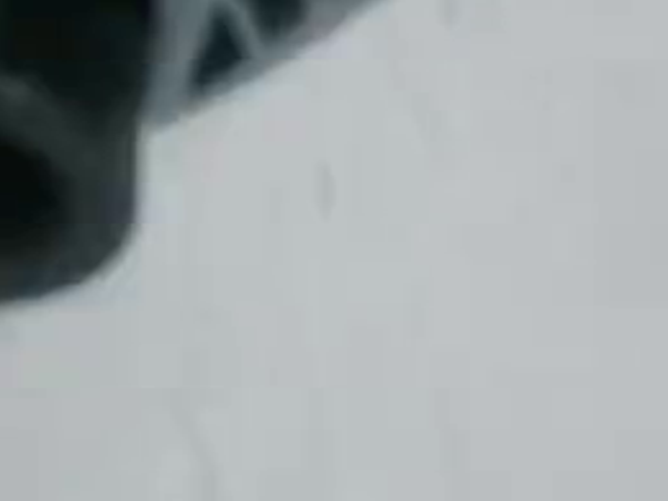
Query: From this vantage point, how far off is the point at (x=445, y=350), in millimeters?
Result: ~173 mm
Query: How far into the scene is the point at (x=438, y=116), counting from the camera, in millimeters?
Result: ~159 mm
Query: Depth to the point at (x=486, y=366), please. I need it in millimeters.
Result: ~175 mm
Query: Along the viewing direction, how far away is the point at (x=430, y=237), in millimeters?
Result: ~166 mm
Query: Determine the distance from the point at (x=486, y=366) to the point at (x=283, y=152). I need it in millimeters.
Result: ~46 mm
